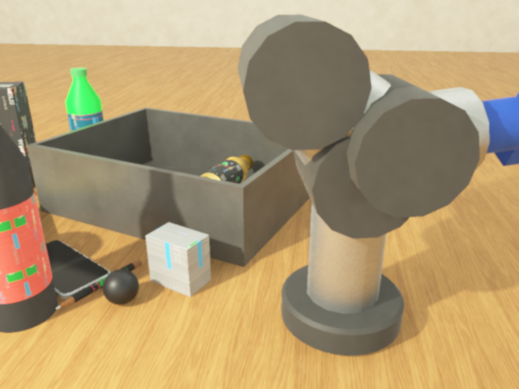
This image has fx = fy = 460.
**Question:** Is the surface at (135, 152) in front of the box @ (178, 258), as seen from the camera?
**Answer:** No

**Question:** What's the length of the vector from the surface at (393, 105) to the box @ (178, 258)? A rough figure will do.
**Answer:** 32 cm

**Question:** Measure how far the ball @ (120, 287) and the pencil @ (96, 286) are from each other. A rough figure will do.
**Answer:** 6 cm

